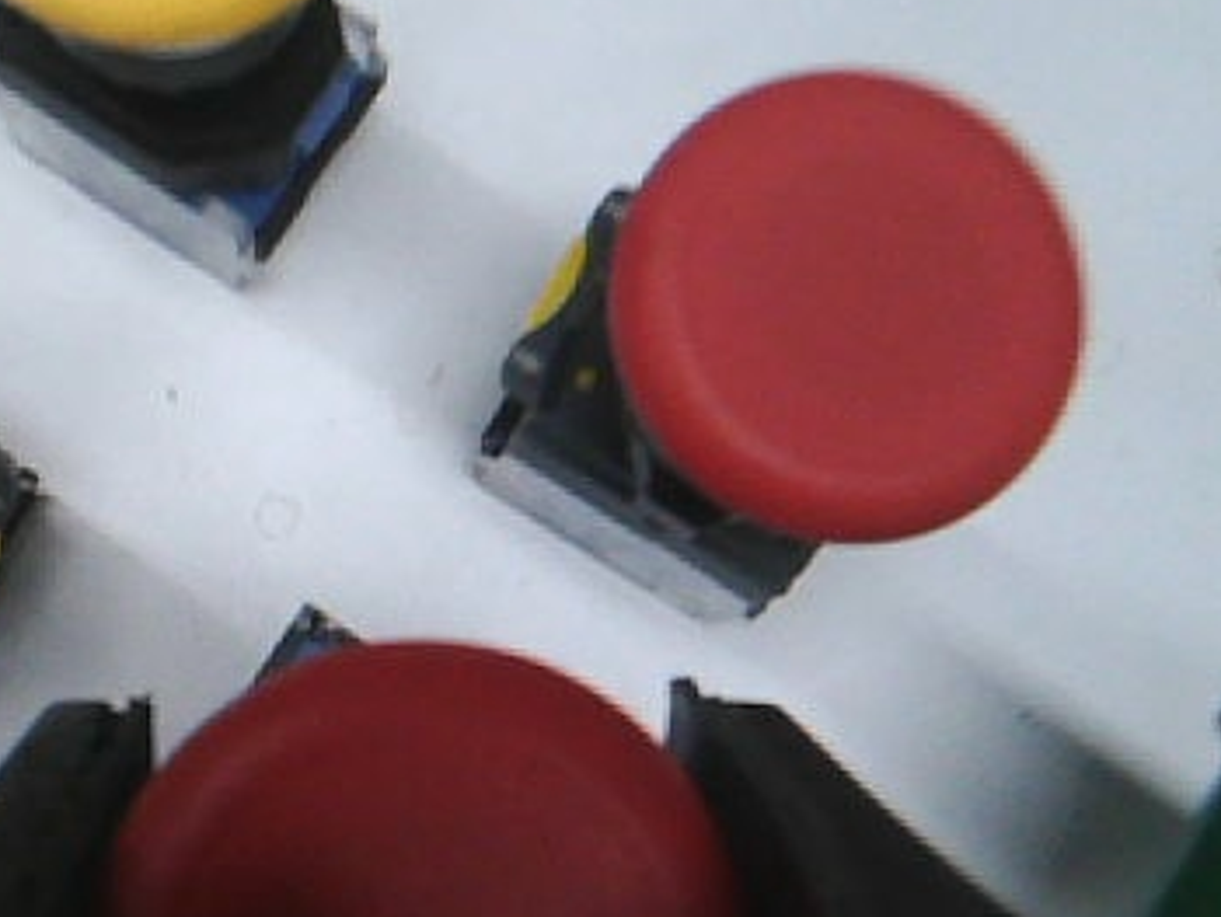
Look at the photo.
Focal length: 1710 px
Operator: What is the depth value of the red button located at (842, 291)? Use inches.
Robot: Close to 5 in.
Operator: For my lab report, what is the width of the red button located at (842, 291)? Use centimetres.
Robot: 4 cm wide.
